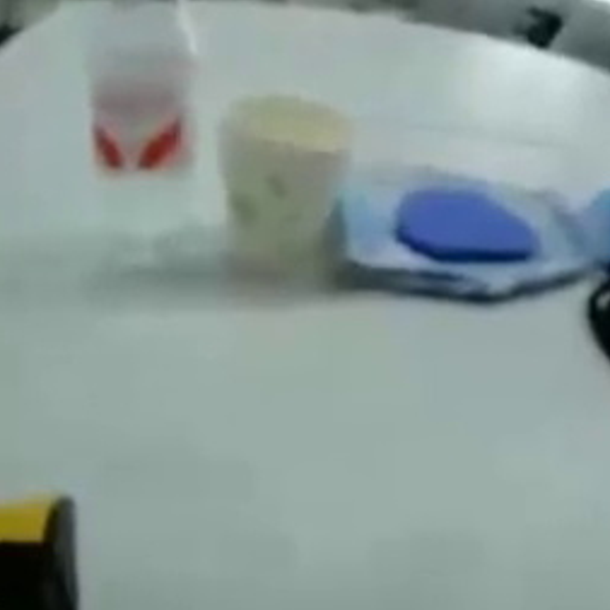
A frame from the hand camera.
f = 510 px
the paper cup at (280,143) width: 0.06 metres
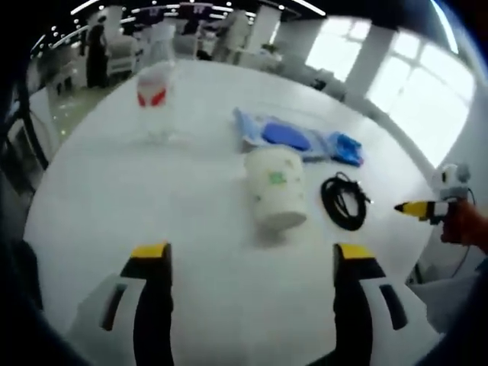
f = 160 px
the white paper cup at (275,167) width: 0.06 metres
